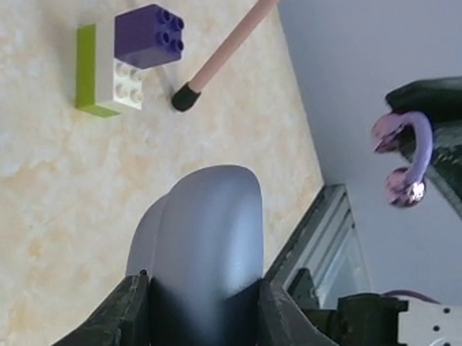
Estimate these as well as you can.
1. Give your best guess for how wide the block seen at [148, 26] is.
1.9 in
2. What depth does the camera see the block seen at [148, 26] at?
16.3 in
